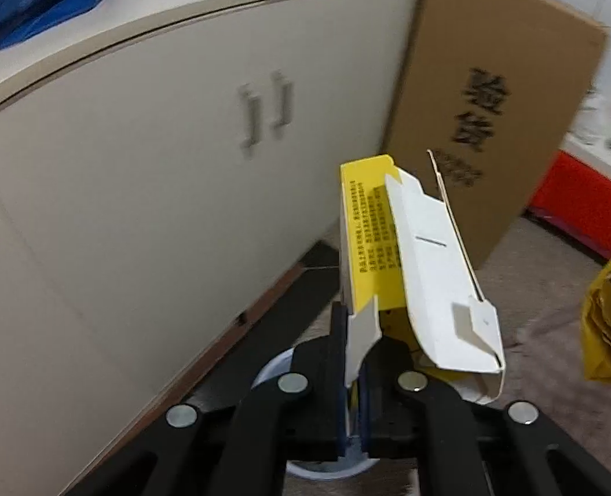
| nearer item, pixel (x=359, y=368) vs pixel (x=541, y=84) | Pixel (x=359, y=368) |
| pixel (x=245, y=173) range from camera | 57.2cm |
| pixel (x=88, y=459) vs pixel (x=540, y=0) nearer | Pixel (x=540, y=0) |
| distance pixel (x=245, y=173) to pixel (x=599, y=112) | 121.2cm |
